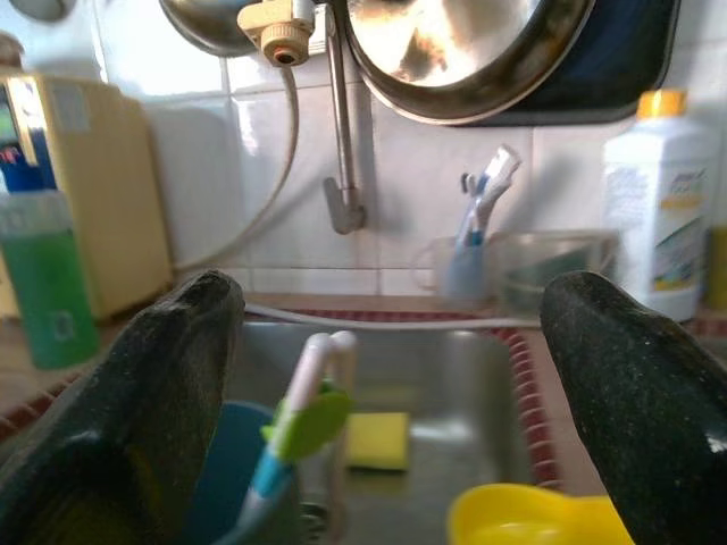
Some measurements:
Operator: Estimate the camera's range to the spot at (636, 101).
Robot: About 46.6 cm.
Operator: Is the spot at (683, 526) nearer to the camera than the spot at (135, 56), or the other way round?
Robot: I'd say the spot at (683, 526).
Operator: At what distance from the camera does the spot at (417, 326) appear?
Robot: Around 52.1 cm.
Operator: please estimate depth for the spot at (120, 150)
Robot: About 56.9 cm.
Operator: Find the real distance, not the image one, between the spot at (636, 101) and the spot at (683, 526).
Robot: They're about 51.3 cm apart.
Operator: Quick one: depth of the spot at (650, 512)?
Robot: 6.6 cm from the camera.
